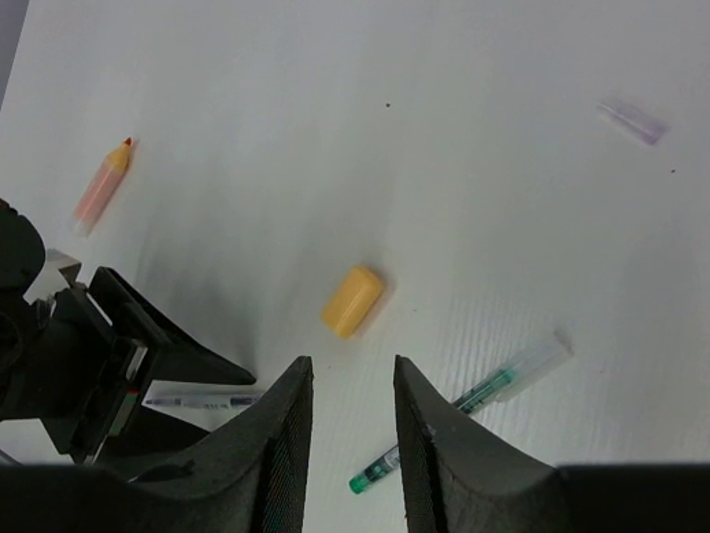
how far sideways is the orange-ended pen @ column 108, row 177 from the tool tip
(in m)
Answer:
It's 0.215 meters to the left.
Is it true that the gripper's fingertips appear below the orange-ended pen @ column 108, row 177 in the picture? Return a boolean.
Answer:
True.
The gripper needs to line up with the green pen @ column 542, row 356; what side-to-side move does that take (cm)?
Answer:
9.4 centimeters to the right, roughly.
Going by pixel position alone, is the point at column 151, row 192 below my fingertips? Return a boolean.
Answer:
False.
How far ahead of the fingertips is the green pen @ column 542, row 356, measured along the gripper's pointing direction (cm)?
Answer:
The green pen @ column 542, row 356 is 6.8 centimeters ahead.
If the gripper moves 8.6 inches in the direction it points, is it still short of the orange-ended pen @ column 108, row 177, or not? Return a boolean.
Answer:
true
